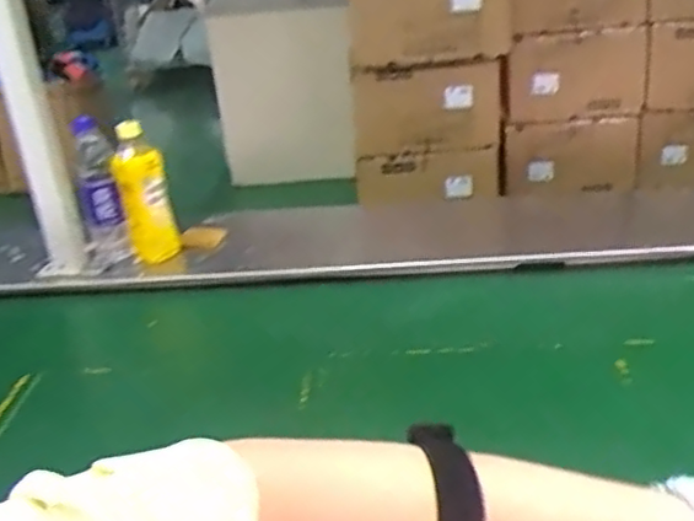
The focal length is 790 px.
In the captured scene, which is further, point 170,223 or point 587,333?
point 170,223

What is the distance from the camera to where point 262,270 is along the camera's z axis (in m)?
1.182

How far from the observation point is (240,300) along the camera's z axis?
3.846 ft

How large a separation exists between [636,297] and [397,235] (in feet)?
1.743

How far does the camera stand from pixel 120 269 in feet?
4.109

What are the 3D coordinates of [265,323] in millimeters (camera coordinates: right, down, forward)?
(-119, 93, 1163)

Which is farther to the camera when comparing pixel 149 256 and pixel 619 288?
pixel 149 256

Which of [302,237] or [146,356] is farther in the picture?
[302,237]

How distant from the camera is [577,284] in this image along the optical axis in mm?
1098

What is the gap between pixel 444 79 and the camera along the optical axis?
2655 mm

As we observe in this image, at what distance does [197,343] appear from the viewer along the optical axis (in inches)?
45.62

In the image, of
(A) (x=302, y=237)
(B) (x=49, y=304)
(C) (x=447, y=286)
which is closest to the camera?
(C) (x=447, y=286)

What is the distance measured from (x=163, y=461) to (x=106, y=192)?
975 millimetres

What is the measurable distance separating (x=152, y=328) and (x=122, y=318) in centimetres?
8.1

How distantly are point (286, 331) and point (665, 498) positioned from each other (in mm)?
855

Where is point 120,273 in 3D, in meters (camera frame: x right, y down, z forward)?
(-0.353, 0.020, 1.242)

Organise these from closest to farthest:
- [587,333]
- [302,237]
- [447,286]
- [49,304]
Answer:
[587,333], [447,286], [49,304], [302,237]

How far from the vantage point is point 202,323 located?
1160 millimetres

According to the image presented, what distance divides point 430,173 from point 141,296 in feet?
5.868

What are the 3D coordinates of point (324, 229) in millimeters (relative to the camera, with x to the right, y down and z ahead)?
(-41, -58, 1458)

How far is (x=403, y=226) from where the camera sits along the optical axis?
146.8 cm

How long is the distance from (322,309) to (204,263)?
22.1cm

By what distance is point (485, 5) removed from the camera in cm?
254.3
